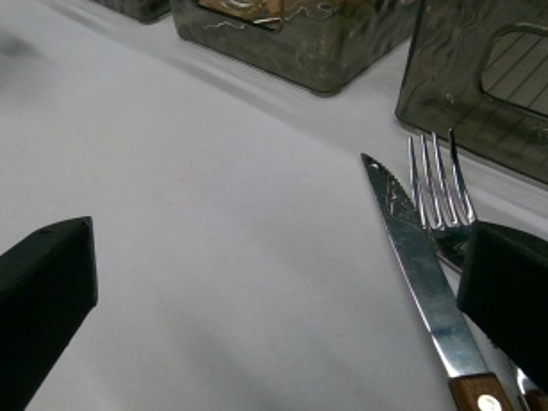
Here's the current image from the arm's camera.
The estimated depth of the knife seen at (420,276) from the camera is 15.2 centimetres.
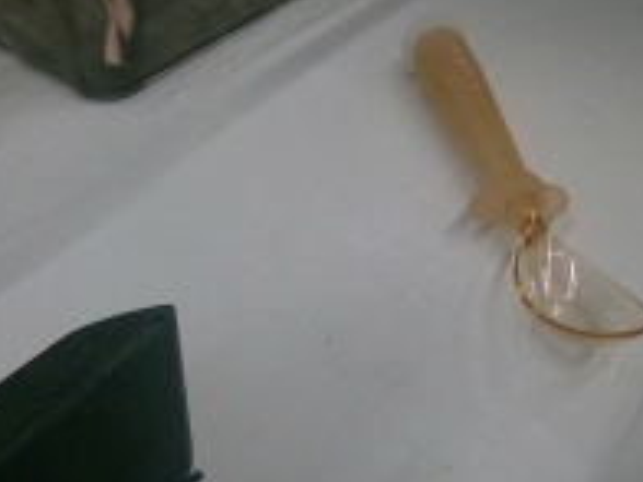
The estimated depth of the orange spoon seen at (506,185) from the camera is 18.6 centimetres.
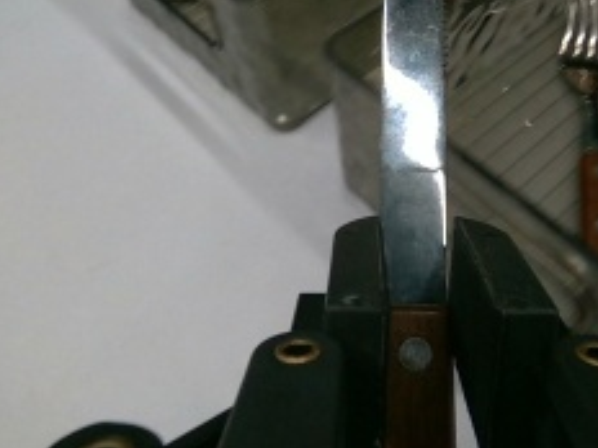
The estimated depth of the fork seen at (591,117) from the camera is 24.1 centimetres.
